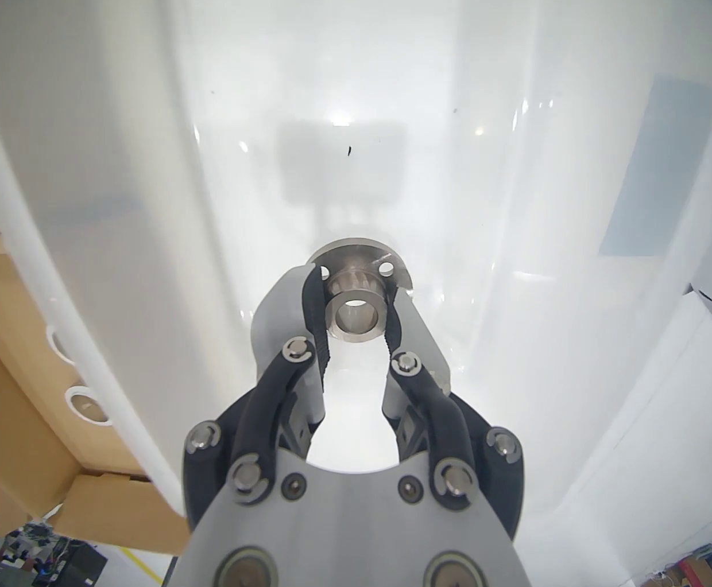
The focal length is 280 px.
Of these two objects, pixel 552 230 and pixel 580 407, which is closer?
pixel 552 230

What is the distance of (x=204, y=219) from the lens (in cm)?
16.0

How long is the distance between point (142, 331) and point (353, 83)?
177mm

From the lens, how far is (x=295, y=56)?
0.126m

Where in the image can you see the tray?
[395, 133]

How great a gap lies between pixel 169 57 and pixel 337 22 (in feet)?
0.275

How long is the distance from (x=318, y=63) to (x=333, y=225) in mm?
78

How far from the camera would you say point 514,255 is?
0.568 feet

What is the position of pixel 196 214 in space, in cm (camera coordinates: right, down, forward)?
(-9.5, -4.7, 15.9)

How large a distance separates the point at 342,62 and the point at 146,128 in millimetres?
109

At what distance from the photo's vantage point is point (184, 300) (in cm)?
18.3

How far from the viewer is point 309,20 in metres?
0.119

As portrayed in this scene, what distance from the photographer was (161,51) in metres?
0.123

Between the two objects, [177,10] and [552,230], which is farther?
[552,230]

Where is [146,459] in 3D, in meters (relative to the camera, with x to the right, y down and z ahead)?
(-0.094, 0.074, 0.114)

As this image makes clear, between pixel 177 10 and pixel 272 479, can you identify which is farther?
pixel 177 10

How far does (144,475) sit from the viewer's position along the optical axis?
0.950ft

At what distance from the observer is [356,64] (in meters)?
0.128
